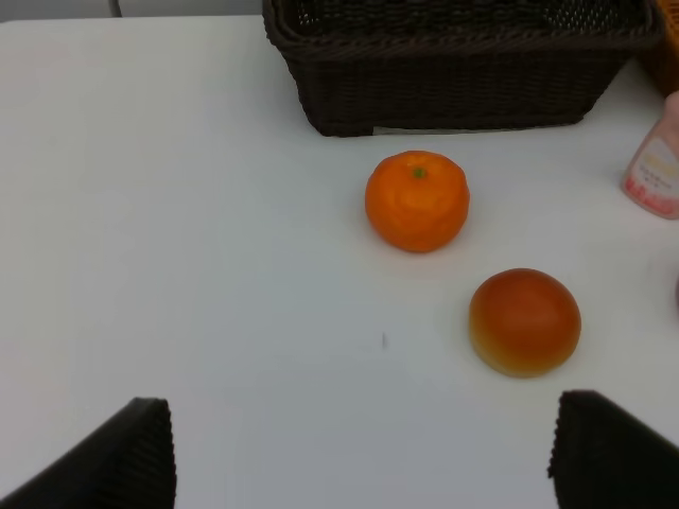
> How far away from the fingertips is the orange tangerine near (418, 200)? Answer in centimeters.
around 29.9 cm
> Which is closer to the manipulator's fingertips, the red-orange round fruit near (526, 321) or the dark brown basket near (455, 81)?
the red-orange round fruit
